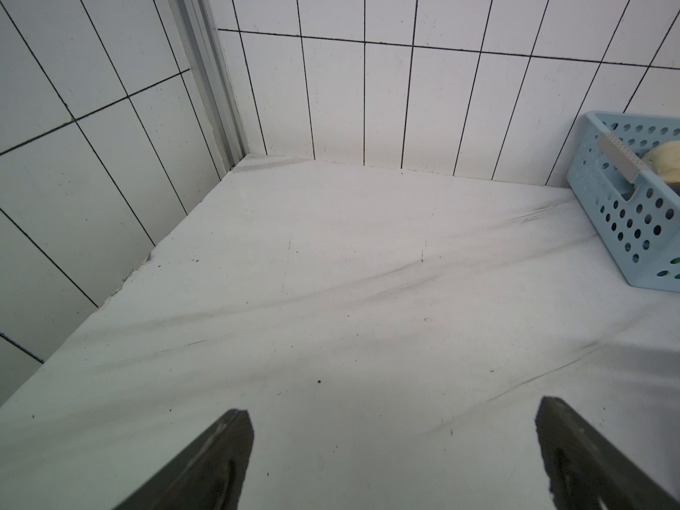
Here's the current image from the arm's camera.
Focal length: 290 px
Tell me: point [630, 463] or point [571, 191], which is nearer the camera? Point [630, 463].
Estimate the camera's range to point [86, 126]. 28.5 cm.
As seen in the photo, which lies farther from the camera: point [663, 137] or point [247, 372]? Point [663, 137].
How far from the camera would you say point [454, 477] is? 15.5 cm.
Give me the depth of point [195, 103]. 38.7 cm.
distance from point [630, 463] to point [195, 103]? 46.6 cm.
What's the 3D distance point [663, 137] to point [454, 477]? 43.4 cm.
